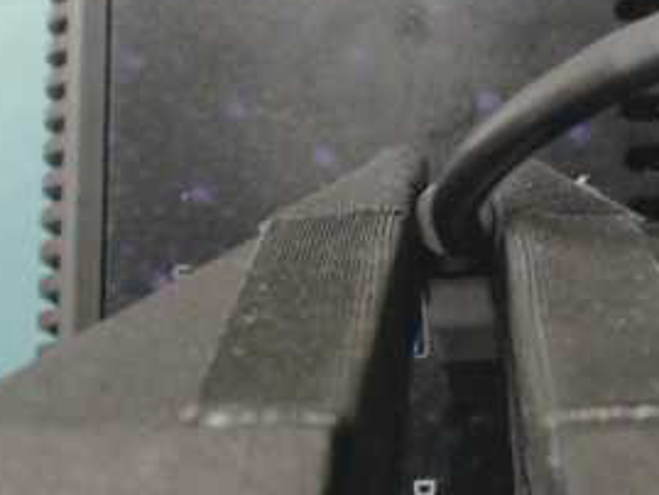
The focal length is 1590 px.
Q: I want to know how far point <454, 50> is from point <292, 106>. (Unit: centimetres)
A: 2.1 centimetres
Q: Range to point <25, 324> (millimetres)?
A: 372 millimetres
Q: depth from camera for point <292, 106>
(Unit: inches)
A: 7.5 inches
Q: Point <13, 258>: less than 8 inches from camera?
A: no
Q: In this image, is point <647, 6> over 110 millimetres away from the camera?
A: yes
